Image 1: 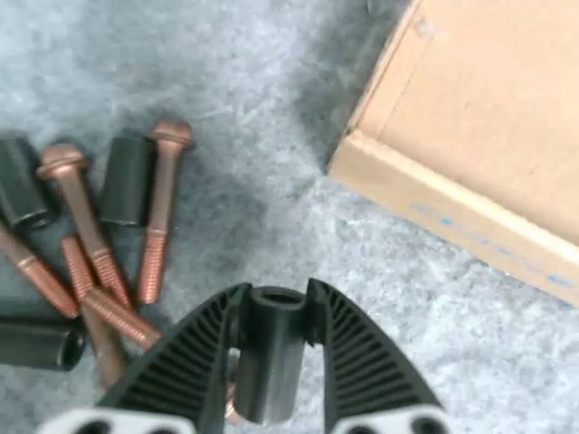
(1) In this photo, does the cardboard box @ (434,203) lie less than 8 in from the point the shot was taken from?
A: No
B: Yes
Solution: B
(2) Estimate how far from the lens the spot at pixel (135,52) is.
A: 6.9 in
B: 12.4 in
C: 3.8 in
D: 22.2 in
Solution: A
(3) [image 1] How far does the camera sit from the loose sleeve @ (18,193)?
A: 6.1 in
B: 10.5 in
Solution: A
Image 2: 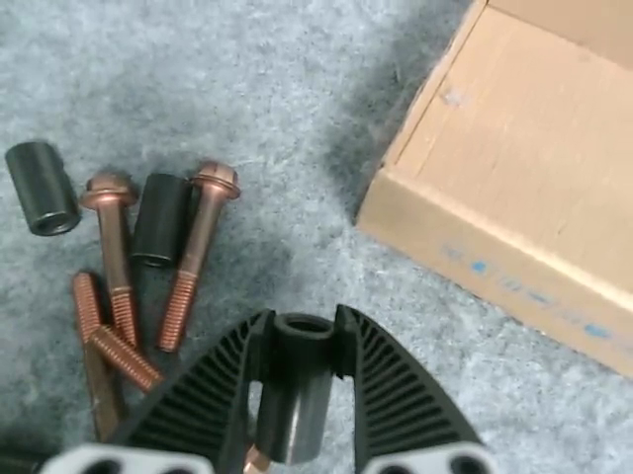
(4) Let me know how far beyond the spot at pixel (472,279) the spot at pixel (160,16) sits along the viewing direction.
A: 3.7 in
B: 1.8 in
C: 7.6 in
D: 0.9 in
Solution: B
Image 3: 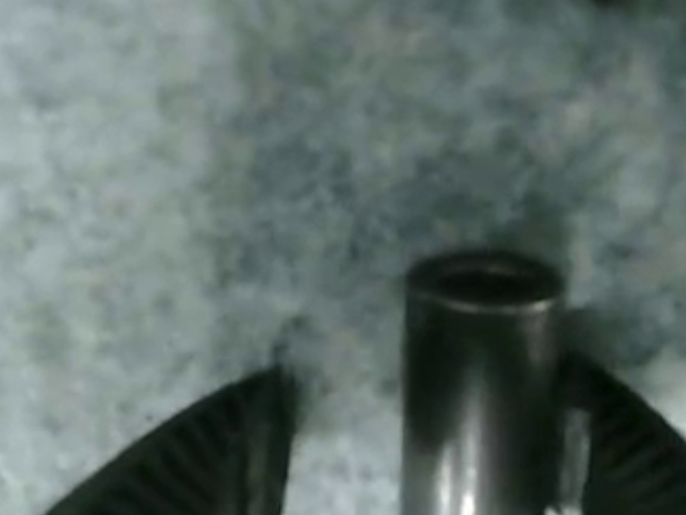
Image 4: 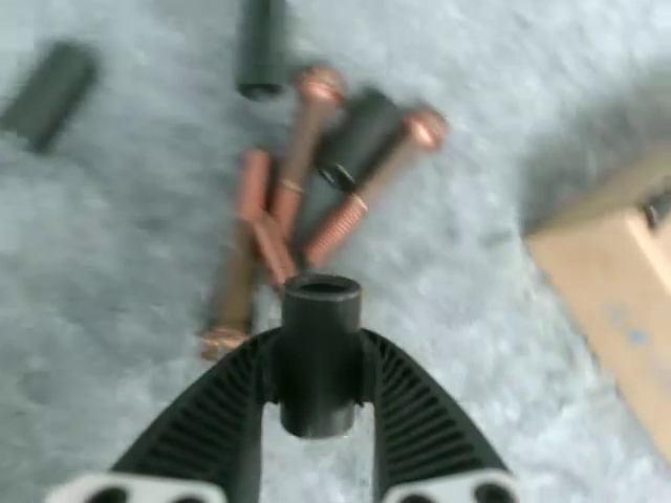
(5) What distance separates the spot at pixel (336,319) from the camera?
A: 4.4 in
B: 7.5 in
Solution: A
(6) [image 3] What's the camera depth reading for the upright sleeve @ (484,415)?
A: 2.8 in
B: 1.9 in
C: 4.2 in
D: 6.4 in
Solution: C
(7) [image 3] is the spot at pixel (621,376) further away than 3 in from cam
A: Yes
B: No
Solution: A
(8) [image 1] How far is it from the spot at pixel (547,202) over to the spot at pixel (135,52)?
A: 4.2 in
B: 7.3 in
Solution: B
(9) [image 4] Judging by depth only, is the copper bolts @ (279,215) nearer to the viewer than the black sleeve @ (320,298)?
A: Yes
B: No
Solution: B
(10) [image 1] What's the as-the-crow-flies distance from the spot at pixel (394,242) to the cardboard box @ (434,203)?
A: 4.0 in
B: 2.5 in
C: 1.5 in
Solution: C
